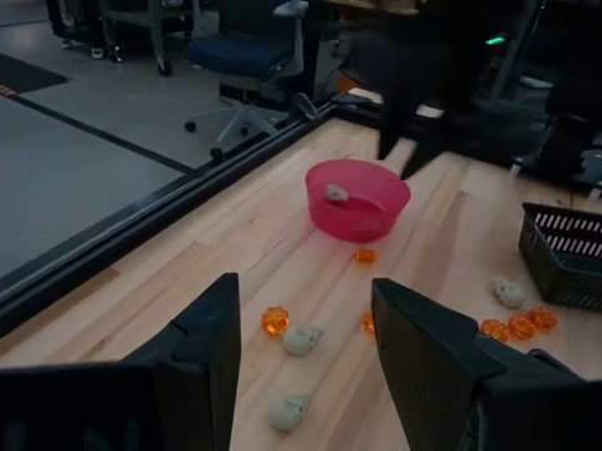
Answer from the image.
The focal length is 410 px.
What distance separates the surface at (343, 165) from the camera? Maybe 0.499 m.
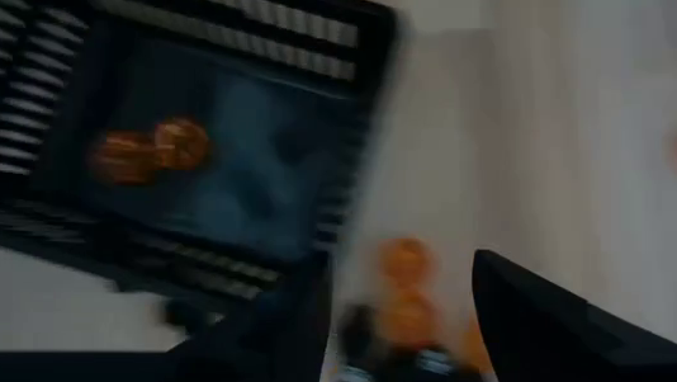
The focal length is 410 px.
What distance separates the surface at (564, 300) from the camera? Maybe 0.073 m.
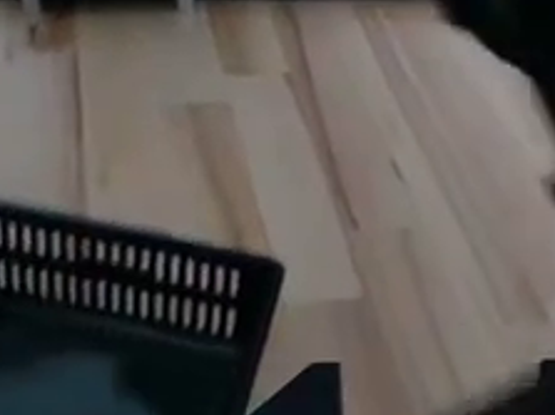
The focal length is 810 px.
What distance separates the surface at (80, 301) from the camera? Maybe 0.390 m.
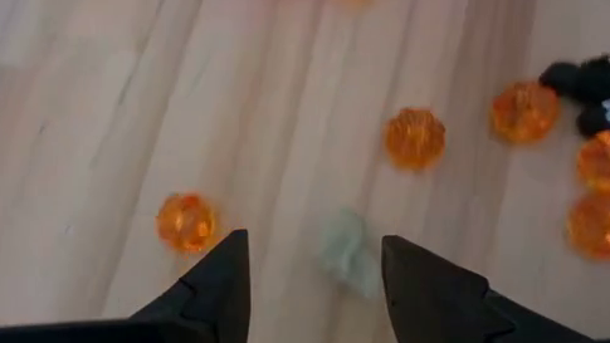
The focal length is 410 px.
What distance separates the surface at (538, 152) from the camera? Maybe 0.159 m.
